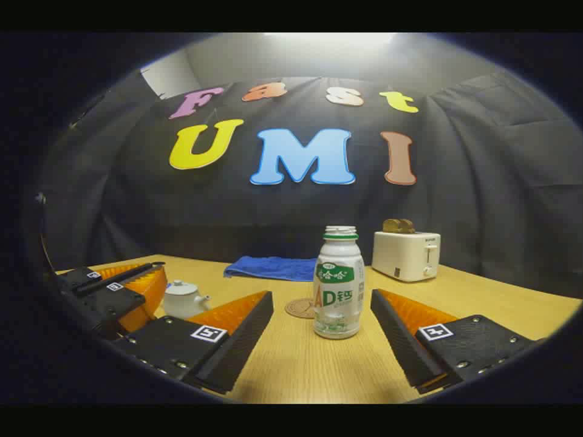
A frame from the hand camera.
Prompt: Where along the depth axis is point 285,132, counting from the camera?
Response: 71.6 cm

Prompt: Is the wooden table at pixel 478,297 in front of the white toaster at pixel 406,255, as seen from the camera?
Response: yes

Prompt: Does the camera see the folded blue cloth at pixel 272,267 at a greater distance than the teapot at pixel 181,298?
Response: yes

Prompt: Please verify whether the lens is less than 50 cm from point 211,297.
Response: yes

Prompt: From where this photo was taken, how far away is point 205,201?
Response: 72.9 cm

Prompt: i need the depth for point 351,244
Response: 22.1 cm

